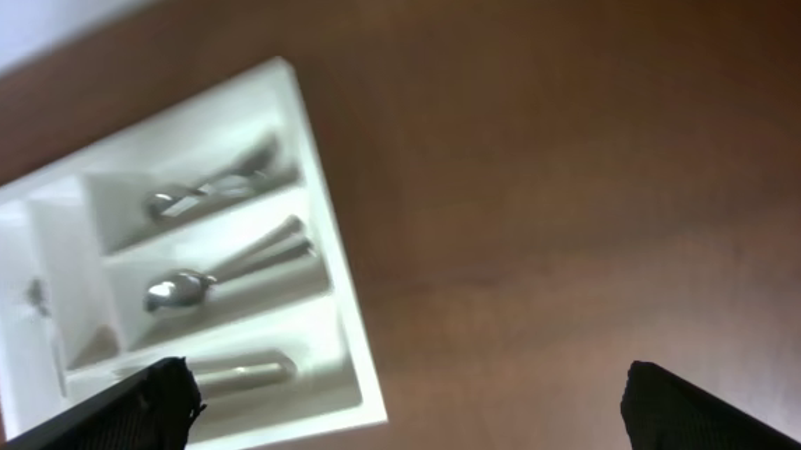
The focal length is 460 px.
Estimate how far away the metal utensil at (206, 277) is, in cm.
49.7
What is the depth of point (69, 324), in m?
0.49
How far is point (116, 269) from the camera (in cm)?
47.2
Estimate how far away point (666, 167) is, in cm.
38.1
